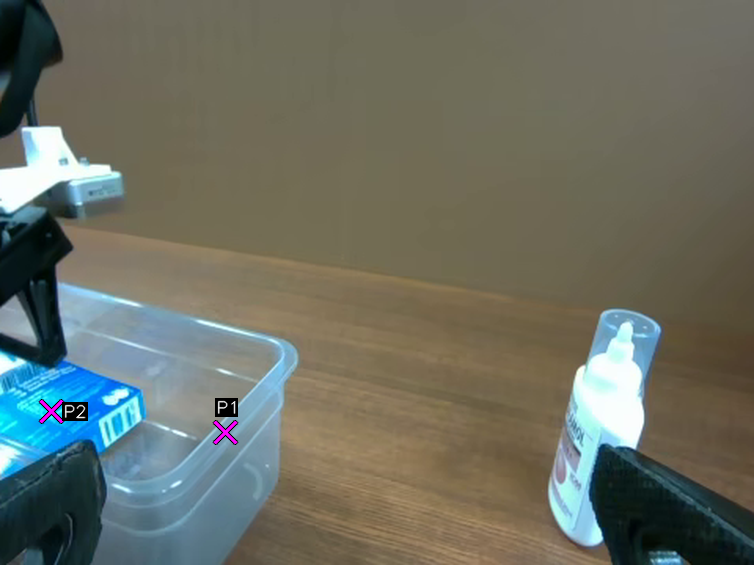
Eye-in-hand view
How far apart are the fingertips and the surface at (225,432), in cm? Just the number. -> 15.6
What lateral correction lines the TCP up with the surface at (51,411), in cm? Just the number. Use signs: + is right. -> -20.4
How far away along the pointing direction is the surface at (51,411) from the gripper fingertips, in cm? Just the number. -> 19.1
